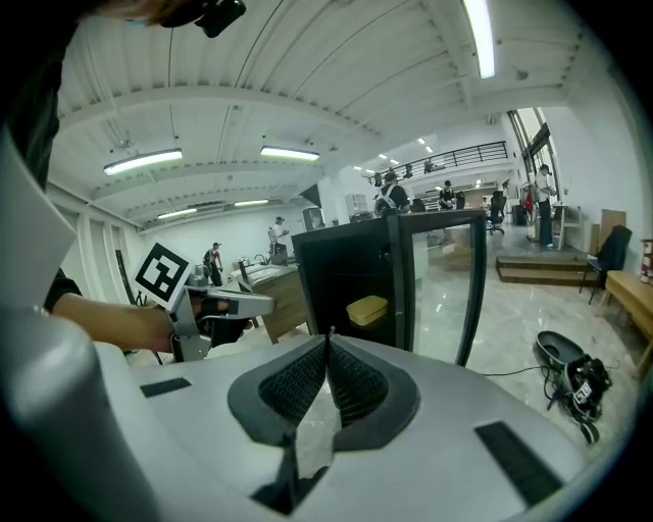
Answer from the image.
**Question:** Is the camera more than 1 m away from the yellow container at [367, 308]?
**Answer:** no

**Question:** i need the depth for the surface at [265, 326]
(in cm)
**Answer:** roughly 120.2 cm

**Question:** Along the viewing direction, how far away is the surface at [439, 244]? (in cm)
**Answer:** roughly 33.9 cm

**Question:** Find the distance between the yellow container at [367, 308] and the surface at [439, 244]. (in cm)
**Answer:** roughly 36.7 cm

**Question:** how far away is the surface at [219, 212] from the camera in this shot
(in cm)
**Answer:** roughly 456.0 cm

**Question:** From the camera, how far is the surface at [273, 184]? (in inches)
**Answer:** roughly 177.0 in

